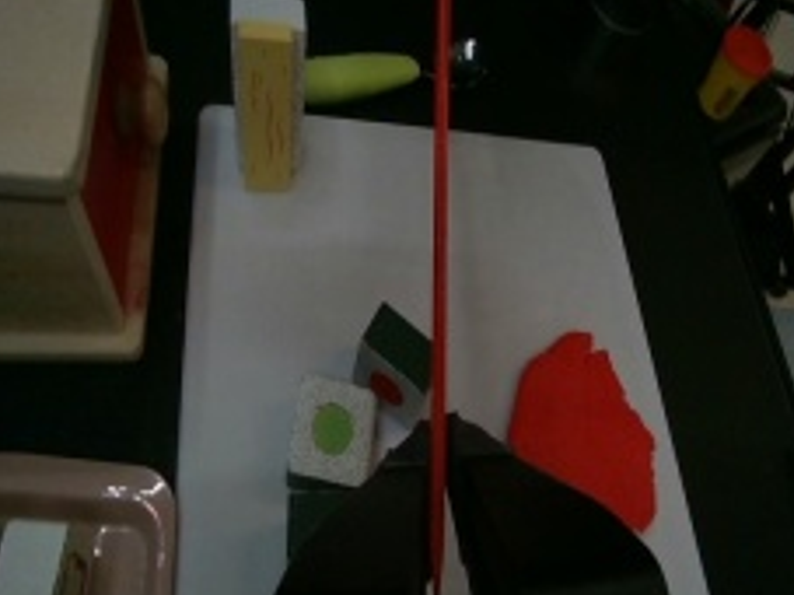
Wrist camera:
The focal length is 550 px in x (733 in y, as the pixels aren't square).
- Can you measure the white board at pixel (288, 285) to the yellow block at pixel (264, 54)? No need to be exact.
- 89 millimeters
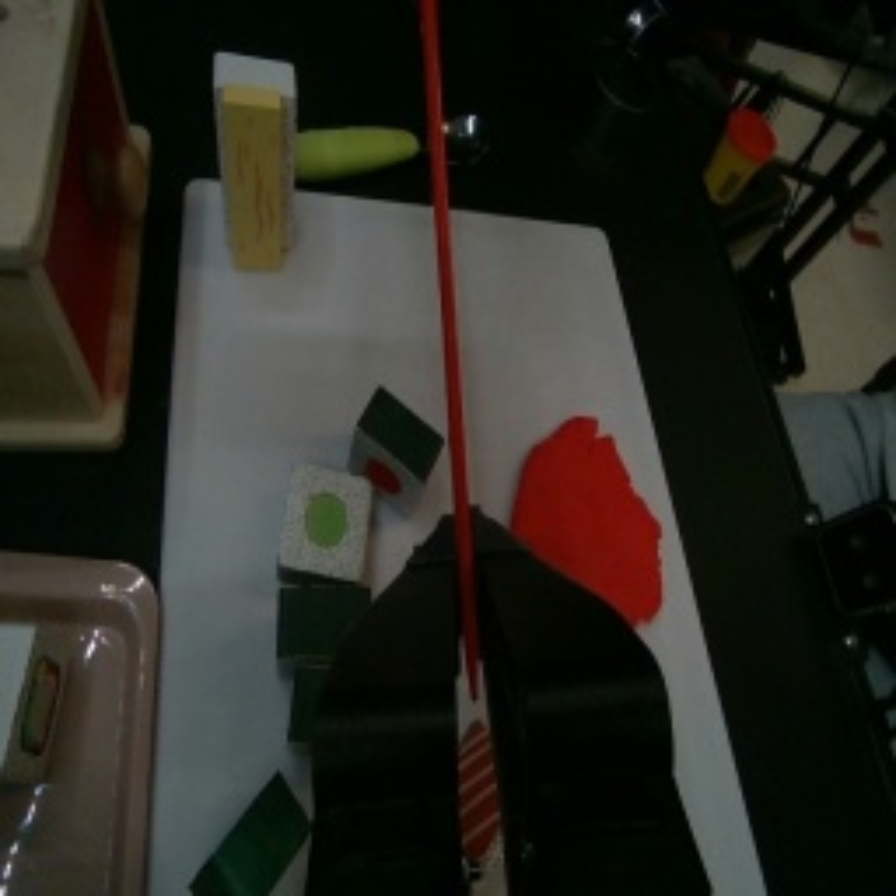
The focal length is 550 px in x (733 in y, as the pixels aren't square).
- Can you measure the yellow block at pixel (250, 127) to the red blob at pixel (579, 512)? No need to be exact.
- 216 millimeters
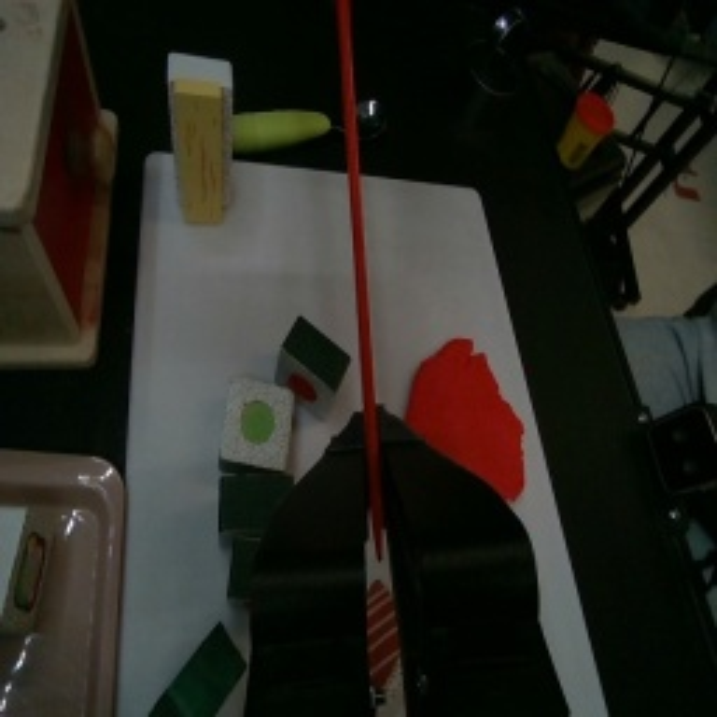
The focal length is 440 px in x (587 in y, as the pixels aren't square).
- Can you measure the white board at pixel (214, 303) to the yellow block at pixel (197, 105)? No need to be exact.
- 90 millimeters
